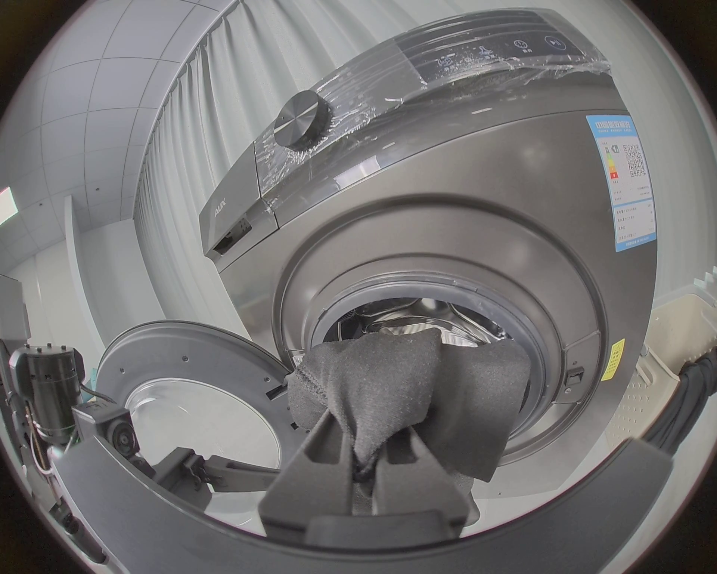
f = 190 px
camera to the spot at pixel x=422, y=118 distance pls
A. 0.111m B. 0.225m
A
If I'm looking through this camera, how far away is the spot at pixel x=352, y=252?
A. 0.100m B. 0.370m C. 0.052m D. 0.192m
D
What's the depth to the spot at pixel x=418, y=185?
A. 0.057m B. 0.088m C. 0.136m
C
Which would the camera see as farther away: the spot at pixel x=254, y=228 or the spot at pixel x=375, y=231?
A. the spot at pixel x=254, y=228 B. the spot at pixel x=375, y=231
A
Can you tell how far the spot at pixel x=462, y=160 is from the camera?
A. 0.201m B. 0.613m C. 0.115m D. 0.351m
C
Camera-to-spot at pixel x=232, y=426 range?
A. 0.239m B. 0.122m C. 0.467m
A
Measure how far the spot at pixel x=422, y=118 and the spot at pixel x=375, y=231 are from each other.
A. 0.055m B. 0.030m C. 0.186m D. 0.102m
D
